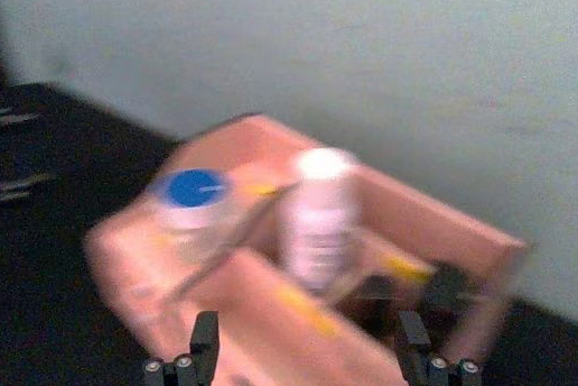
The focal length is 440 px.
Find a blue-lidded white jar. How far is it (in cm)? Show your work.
Location: (194, 196)
Opposite edges: (194, 169), (194, 263)
Apparent size = 263 - 169 = 94 px
Physical size: about 7.6 cm
Depth = focal length * physical size / apparent size = 440 * 7.6 / 94 = 35.6 cm
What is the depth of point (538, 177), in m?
0.370
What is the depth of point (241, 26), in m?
0.491
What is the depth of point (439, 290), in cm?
24.9
